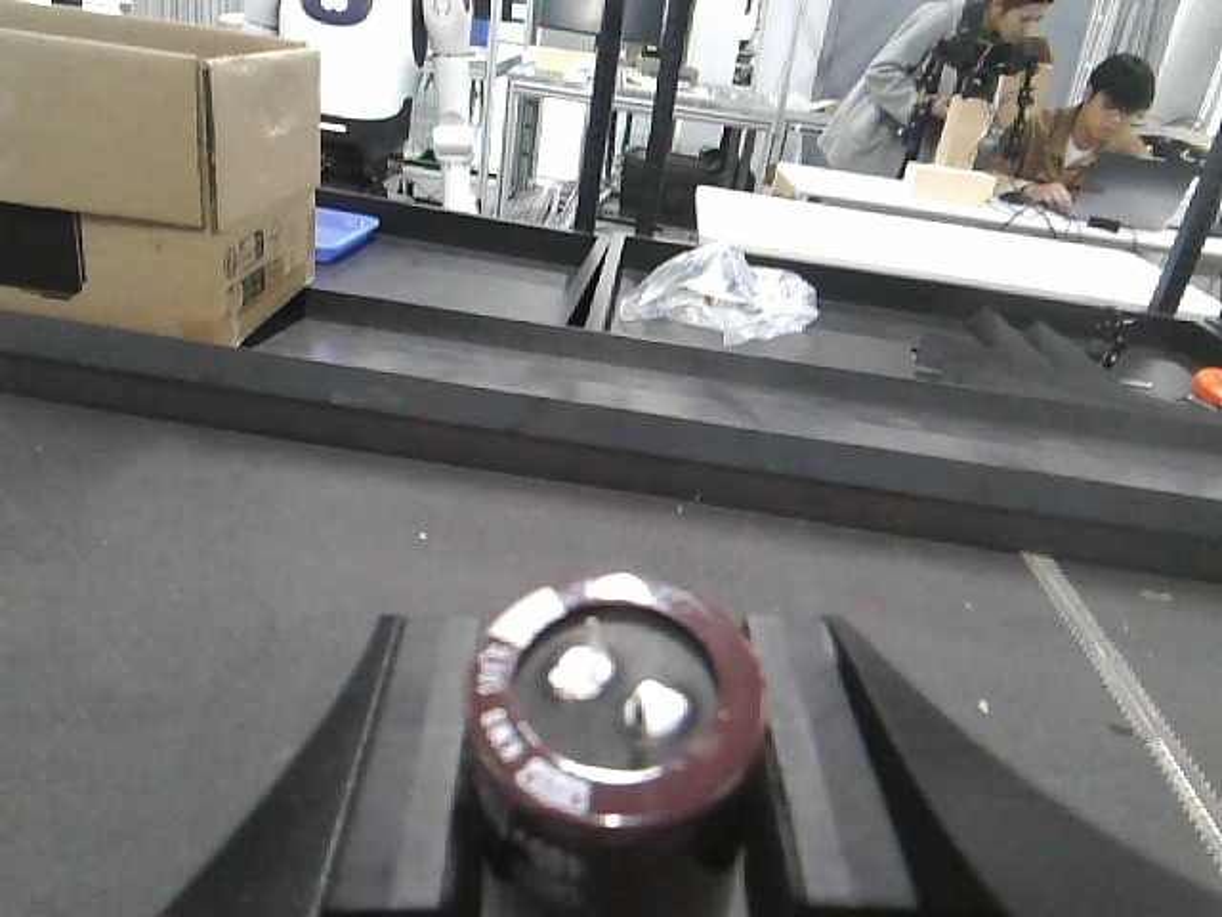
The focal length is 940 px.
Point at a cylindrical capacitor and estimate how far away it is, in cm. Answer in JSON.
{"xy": [617, 725], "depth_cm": 9.0}
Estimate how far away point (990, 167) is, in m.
2.758
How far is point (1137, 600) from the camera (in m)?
0.731
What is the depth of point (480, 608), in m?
0.623
